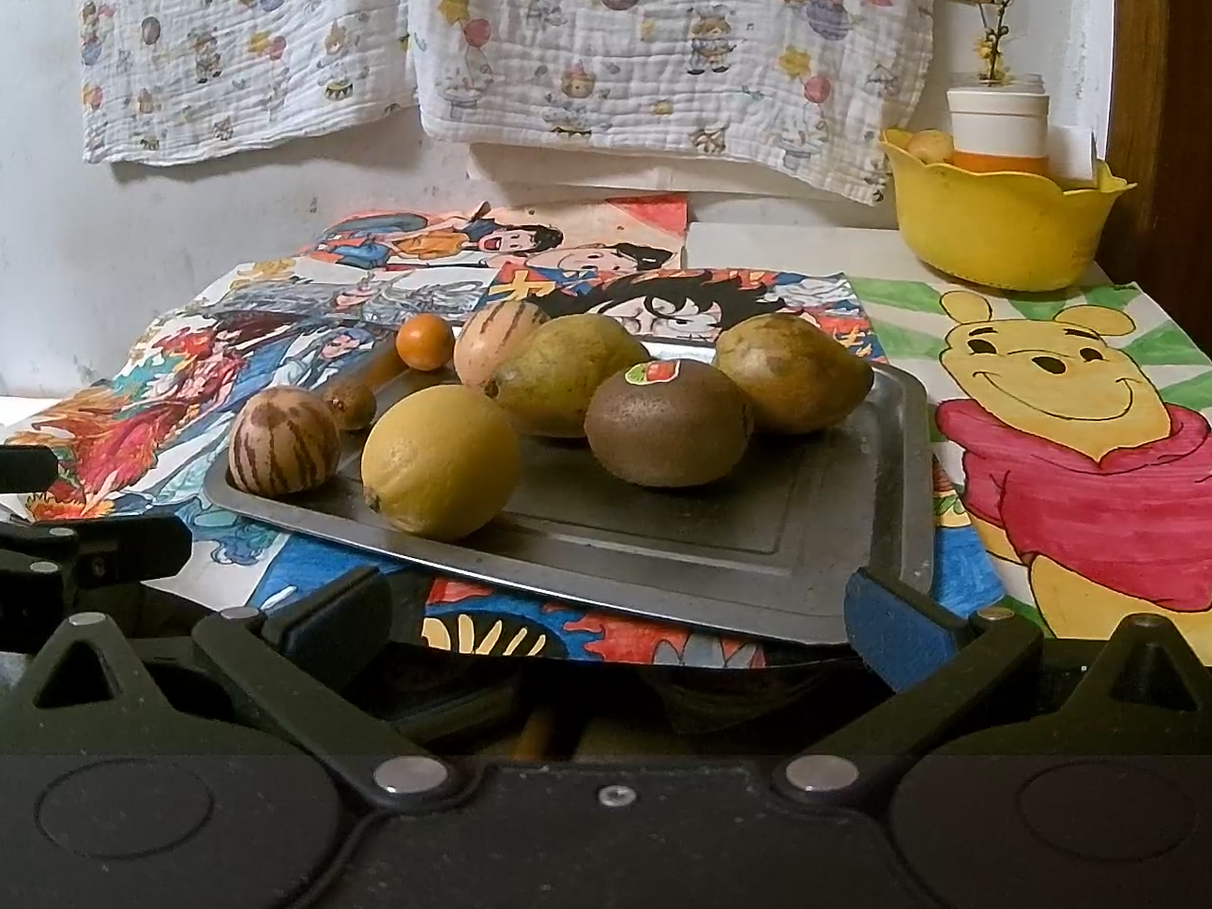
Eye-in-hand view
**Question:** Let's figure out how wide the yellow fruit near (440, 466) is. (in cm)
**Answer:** 5.4

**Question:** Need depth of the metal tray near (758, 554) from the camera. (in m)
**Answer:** 0.245

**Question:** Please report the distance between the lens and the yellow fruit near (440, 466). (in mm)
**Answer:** 231

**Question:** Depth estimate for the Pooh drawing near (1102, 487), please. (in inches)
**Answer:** 10.7

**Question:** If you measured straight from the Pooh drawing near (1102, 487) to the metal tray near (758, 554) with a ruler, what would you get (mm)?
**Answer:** 180

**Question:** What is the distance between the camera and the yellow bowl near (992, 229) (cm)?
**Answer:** 43.7

